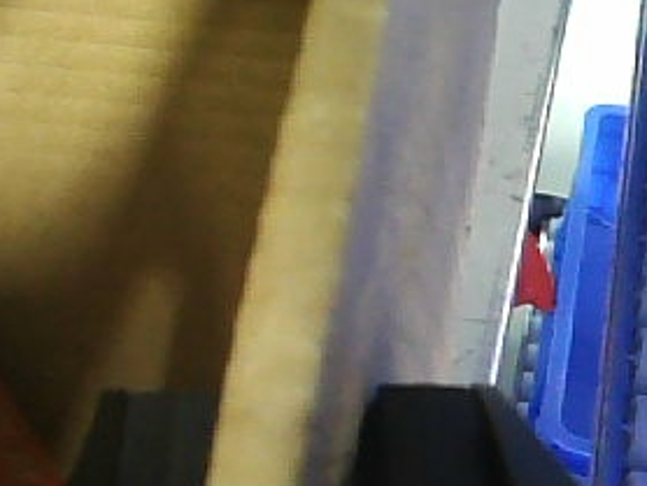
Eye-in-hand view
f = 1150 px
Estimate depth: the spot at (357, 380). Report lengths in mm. 99 mm.
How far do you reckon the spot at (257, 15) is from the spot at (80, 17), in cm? 4.7 cm.
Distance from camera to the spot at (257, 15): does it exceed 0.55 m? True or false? False.
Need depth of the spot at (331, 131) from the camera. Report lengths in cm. 8.5 cm.
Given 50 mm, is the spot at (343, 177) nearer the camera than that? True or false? False.
